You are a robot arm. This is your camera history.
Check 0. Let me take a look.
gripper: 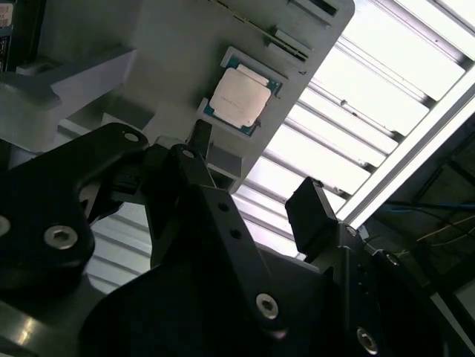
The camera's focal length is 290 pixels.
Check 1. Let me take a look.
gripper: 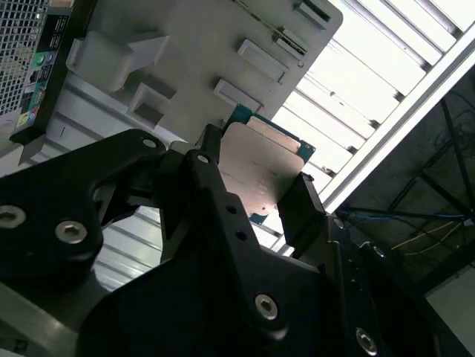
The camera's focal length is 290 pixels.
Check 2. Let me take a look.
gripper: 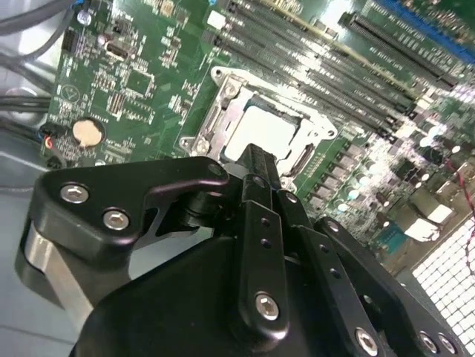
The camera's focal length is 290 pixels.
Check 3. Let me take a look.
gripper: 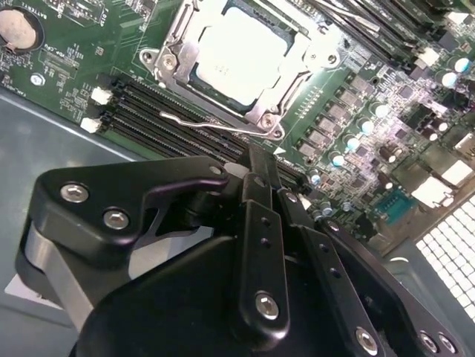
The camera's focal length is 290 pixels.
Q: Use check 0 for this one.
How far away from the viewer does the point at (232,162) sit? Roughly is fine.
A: 280mm
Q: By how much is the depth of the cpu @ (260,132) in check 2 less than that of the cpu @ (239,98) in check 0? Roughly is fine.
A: 37mm
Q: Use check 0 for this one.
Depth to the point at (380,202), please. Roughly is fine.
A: 323mm
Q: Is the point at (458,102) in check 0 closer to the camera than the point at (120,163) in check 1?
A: no
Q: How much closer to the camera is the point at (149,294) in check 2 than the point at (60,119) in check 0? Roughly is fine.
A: 90mm
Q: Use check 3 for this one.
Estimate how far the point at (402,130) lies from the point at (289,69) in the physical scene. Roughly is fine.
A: 93mm
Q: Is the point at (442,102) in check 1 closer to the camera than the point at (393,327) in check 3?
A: no
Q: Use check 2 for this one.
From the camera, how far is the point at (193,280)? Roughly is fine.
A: 70mm
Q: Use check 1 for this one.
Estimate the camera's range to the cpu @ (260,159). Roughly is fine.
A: 141mm
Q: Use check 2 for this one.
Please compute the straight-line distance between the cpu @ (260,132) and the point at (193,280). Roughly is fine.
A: 156mm
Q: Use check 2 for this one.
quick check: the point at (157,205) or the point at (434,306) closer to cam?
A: the point at (157,205)
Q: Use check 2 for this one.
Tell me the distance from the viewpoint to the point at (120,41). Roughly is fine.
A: 181mm
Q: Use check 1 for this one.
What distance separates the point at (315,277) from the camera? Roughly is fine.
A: 87mm
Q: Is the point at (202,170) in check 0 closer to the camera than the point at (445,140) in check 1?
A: yes
